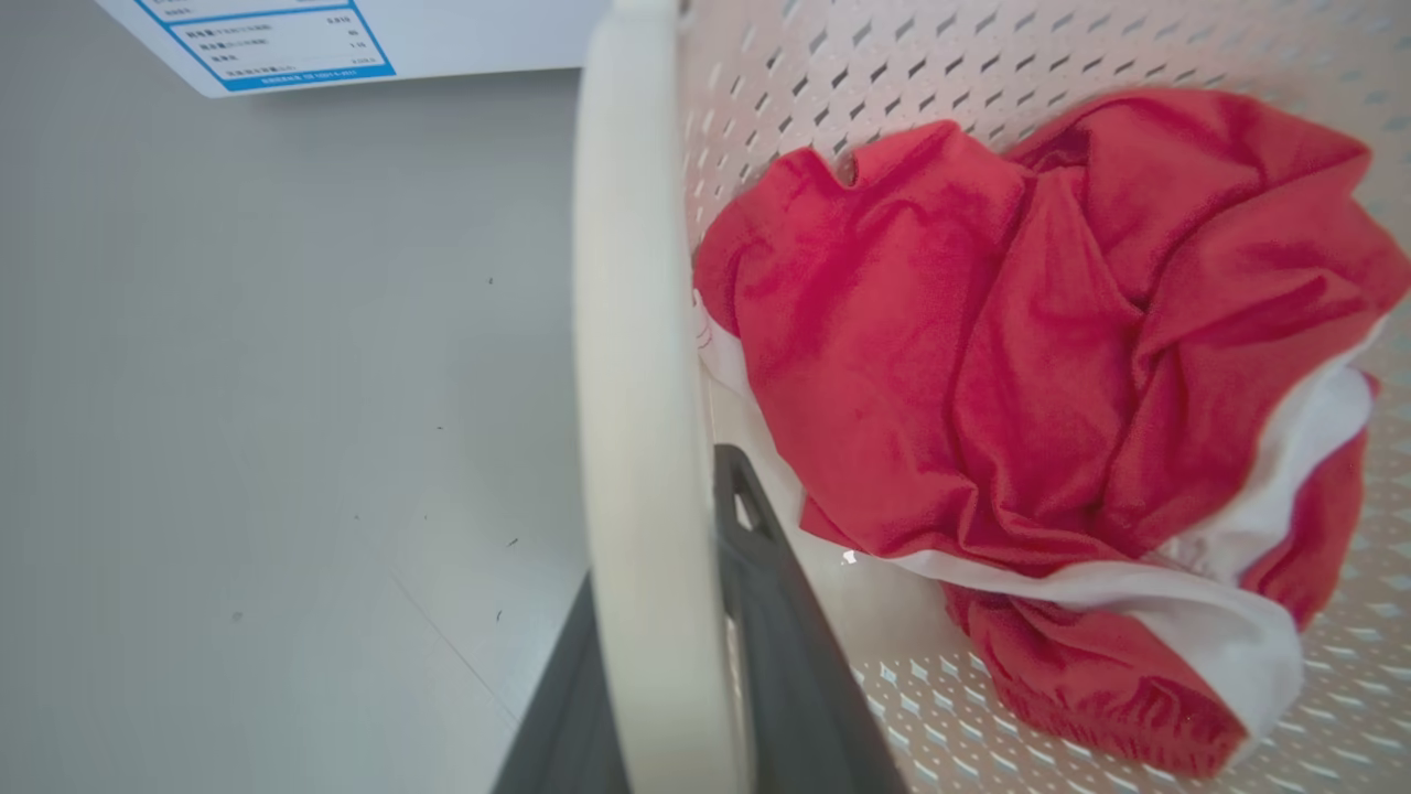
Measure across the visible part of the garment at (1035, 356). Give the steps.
True span ≈ 18.7 cm
Edge pixels: (952, 619), (1119, 95)
Apparent span = sqrt((1119 - 952)^2 + (619 - 95)^2) = 550 px
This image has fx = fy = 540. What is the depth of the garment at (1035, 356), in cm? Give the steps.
Depth = focal length * true span / apparent span = 540 * 18.7 / 550 = 18.4 cm
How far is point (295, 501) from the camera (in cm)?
18.6
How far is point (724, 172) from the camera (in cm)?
16.3
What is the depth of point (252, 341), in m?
0.184
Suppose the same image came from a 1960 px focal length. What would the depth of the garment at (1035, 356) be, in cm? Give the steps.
Depth = focal length * true span / apparent span = 1960 * 18.7 / 550 = 66.6 cm
